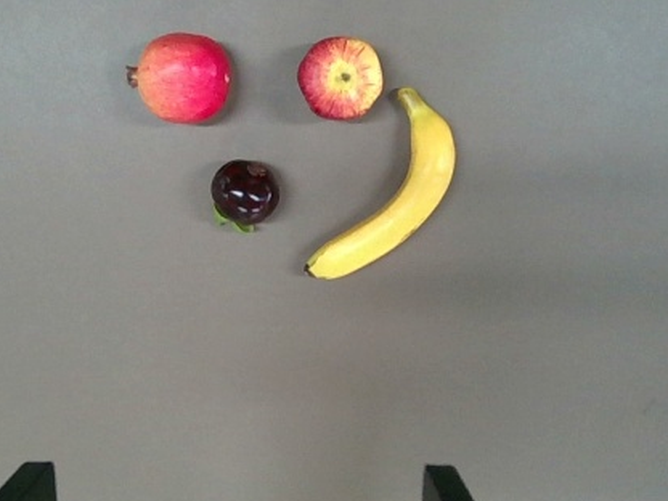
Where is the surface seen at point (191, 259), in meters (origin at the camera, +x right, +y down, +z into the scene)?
(-0.140, 0.009, 0.603)

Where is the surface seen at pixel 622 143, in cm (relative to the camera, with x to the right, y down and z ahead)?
(26.6, -9.9, 60.2)

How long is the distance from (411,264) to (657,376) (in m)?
0.282

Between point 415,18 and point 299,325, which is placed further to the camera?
point 299,325

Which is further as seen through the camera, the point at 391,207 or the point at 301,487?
the point at 301,487

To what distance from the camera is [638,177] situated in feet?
2.004

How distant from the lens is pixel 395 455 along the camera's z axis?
0.665 meters

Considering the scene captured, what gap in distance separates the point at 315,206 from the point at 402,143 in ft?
0.327

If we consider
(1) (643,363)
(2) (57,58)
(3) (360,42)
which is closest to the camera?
(3) (360,42)

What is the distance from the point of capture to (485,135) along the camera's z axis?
0.593 meters

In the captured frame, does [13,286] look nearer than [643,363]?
Yes

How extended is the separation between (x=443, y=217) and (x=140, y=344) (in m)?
0.328

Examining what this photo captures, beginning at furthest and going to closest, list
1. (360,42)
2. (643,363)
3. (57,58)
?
(643,363) > (57,58) > (360,42)

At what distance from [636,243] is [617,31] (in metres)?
0.198

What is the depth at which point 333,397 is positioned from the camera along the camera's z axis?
0.645 metres

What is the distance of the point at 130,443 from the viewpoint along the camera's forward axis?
2.114ft

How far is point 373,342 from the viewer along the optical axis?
0.634 meters

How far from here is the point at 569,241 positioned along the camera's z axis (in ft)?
2.038

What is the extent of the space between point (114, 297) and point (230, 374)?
141mm

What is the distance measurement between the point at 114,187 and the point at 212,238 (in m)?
0.106

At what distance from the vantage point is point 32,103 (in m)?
0.559

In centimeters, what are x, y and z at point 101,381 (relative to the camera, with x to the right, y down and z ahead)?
(-24.2, 13.6, 62.6)

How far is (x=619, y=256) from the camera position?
0.628 meters
